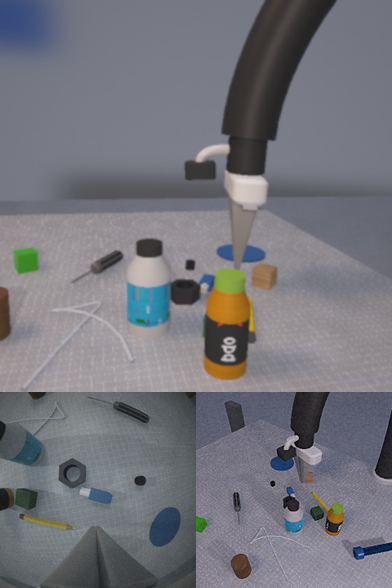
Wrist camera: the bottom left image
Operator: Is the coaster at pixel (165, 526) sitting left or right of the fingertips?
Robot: I'm going with right.
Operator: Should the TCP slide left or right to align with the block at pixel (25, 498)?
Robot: Left, judging by the image.
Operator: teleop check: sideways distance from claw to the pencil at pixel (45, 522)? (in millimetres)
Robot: Roughly 83 millimetres to the left for the pencil at pixel (45, 522).
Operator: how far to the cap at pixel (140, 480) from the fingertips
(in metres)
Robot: 0.100 metres from the fingertips.
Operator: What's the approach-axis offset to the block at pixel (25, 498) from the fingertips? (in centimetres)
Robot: That'd be 0.6 centimetres.
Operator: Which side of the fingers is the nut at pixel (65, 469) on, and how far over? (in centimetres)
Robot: Probably 4.4 centimetres to the left.
